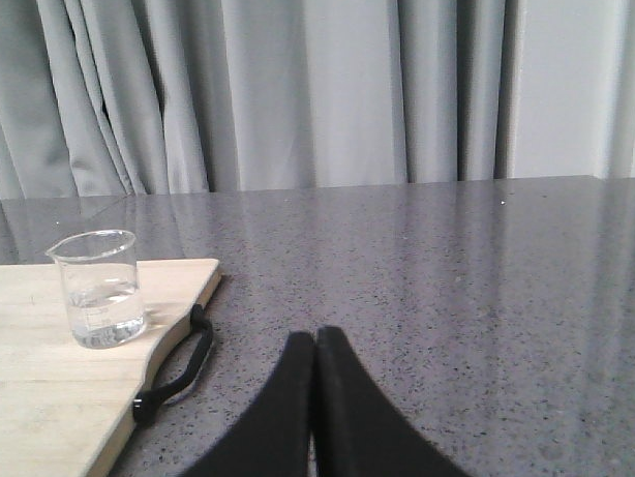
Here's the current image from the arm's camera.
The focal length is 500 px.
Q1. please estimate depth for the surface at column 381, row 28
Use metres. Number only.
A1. 0.664

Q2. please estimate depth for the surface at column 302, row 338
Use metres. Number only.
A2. 0.109

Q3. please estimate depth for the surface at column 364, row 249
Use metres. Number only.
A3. 0.490

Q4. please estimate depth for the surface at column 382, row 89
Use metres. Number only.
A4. 0.690

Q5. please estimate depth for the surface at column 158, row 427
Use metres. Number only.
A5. 0.264

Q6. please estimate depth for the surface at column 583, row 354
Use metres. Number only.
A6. 0.304

